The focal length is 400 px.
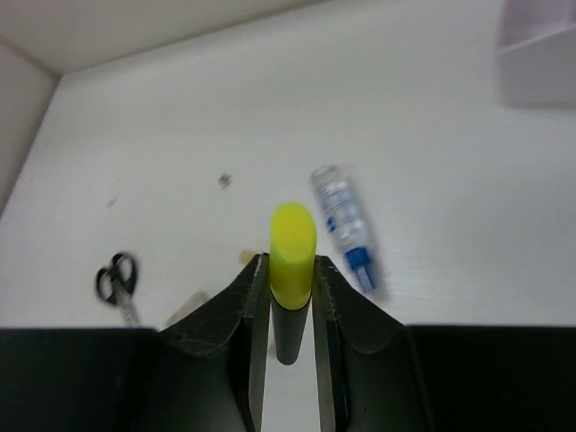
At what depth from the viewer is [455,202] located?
13.42 inches

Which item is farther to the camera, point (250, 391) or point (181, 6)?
point (181, 6)

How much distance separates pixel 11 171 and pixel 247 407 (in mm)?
841

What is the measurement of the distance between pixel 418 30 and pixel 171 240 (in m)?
0.370

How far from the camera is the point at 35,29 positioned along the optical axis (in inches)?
26.90

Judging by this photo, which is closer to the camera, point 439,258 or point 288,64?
point 439,258

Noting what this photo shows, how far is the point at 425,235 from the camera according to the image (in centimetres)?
34.3

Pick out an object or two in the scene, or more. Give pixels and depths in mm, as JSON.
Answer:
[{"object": "yellow-capped marker", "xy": [293, 239], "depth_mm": 121}, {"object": "table", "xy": [173, 120], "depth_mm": 568}, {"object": "blue-tipped tube", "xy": [342, 221], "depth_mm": 353}, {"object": "white organiser", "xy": [566, 54], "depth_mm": 281}]

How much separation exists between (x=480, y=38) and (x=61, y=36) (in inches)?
26.67

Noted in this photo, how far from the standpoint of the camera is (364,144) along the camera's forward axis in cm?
40.5

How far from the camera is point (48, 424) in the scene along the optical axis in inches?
1.17

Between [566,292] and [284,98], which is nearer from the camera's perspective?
[566,292]

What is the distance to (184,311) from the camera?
42.3cm

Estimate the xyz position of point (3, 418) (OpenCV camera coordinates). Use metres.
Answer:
(-0.021, 0.015, 0.030)

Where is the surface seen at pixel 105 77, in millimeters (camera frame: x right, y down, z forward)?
(-332, -252, 712)

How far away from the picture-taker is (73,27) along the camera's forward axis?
2.176 ft

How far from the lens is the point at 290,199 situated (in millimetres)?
421

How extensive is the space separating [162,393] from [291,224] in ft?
0.282
